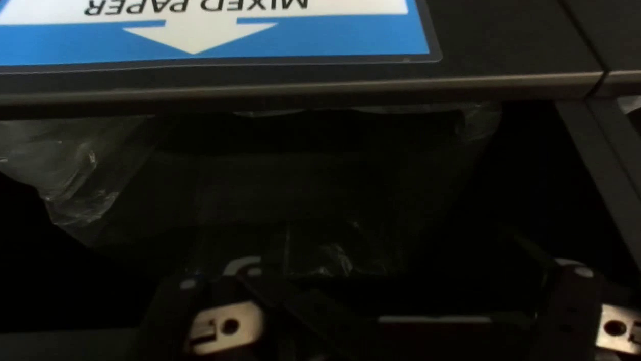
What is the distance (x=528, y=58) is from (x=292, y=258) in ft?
1.429

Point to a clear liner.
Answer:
(79,177)

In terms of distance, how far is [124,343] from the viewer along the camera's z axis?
0.139 meters

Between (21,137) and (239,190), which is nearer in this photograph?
(21,137)

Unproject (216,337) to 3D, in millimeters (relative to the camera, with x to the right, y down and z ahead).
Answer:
(-30, 46, 108)

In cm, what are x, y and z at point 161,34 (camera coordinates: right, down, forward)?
(-9.9, -9.1, 23.2)

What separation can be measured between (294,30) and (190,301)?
0.609 ft

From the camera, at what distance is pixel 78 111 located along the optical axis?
21.9 cm

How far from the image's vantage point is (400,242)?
52.3cm

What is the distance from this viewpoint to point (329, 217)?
604 millimetres

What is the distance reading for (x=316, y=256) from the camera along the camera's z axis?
22.75 inches

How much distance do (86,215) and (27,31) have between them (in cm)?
18.7

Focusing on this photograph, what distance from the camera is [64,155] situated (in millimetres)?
313

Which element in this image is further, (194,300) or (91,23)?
(91,23)

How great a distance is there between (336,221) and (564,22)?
0.421m

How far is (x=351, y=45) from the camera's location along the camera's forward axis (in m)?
0.227

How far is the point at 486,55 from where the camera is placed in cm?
22.3

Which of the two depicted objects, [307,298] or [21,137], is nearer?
[307,298]
